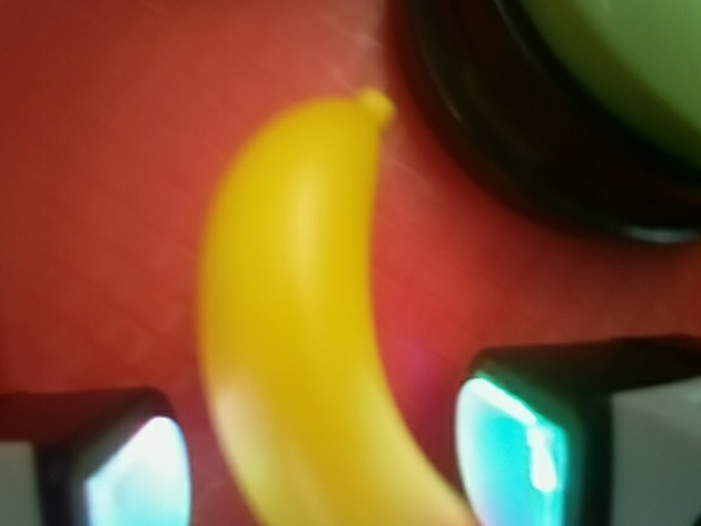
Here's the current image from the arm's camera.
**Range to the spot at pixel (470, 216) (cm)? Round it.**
9 cm

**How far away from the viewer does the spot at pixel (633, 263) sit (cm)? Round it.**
9 cm

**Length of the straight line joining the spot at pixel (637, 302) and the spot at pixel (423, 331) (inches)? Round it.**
2 in

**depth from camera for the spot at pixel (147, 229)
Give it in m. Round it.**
0.08 m

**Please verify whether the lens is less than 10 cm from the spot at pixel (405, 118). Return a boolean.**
true

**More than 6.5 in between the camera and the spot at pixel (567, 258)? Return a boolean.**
false

